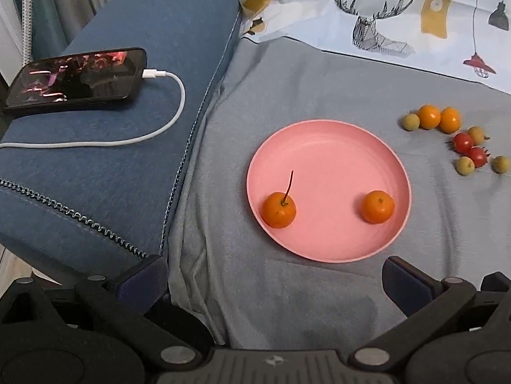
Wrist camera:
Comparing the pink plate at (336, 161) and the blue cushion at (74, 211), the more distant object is the pink plate.
